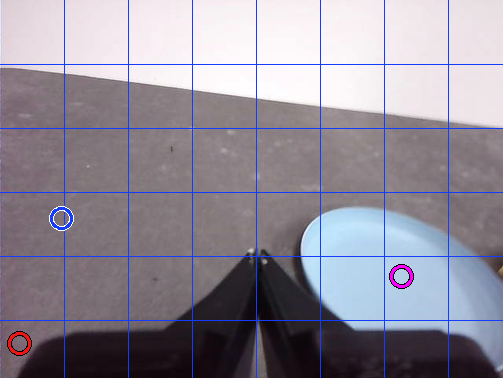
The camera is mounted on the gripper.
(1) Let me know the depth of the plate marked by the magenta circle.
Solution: roughly 14.1 inches
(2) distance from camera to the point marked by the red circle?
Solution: roughly 9.3 inches
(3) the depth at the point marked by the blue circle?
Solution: roughly 13.7 inches
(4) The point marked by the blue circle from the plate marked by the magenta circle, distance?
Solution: roughly 13.3 inches
